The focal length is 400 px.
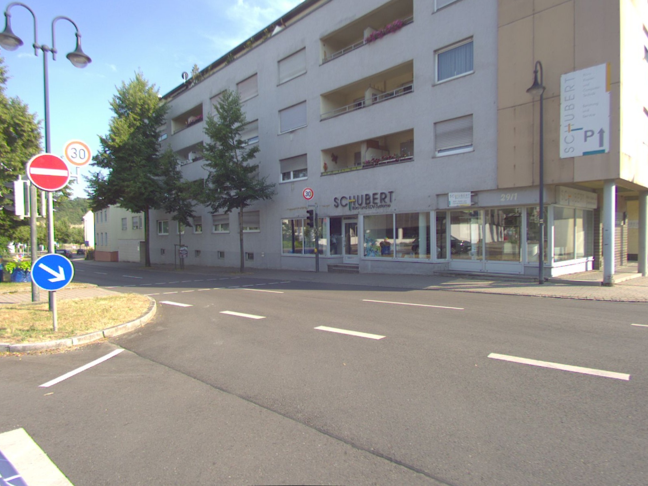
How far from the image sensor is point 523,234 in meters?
14.5

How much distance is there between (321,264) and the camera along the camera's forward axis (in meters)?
20.8

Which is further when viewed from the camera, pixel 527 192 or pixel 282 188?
pixel 282 188

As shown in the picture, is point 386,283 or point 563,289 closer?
point 563,289

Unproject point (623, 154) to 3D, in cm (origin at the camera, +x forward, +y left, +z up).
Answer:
(1197, -844, 243)

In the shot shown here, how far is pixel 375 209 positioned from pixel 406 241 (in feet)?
13.5

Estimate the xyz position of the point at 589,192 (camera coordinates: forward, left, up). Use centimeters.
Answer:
(1637, -1028, 192)

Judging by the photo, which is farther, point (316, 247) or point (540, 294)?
point (316, 247)

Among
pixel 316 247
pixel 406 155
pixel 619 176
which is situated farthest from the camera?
pixel 316 247

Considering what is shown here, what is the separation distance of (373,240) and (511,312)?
396 inches

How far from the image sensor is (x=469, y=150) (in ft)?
50.2

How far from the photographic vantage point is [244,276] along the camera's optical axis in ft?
71.5

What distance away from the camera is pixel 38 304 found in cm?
1000

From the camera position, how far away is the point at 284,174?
939 inches

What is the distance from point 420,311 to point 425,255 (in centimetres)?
814

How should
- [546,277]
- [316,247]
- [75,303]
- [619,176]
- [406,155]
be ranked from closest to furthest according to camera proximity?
[75,303], [619,176], [546,277], [406,155], [316,247]

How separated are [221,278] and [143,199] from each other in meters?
11.9

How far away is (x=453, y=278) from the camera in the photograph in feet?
51.0

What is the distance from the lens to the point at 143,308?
9.19 m

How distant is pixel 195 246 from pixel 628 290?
88.0 feet

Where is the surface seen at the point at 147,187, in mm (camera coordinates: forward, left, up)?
(29156, 13092, 3977)

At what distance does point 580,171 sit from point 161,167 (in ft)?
94.1

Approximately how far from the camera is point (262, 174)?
80.0 feet
